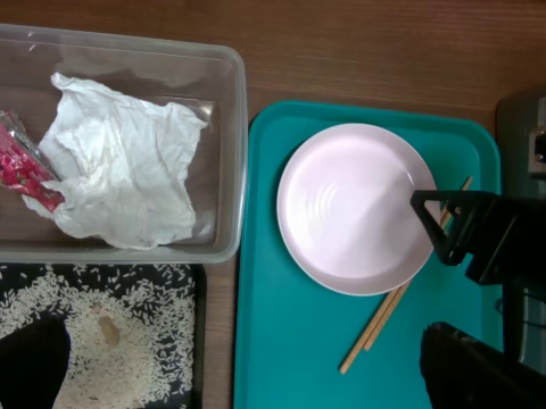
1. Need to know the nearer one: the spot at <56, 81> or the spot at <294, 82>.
The spot at <56, 81>.
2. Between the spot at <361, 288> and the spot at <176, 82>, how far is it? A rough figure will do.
About 29cm.
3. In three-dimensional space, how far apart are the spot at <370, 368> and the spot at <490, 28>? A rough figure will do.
About 46cm.
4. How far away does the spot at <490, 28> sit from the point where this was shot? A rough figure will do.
About 50cm.
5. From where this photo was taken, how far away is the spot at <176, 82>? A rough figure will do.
About 38cm.
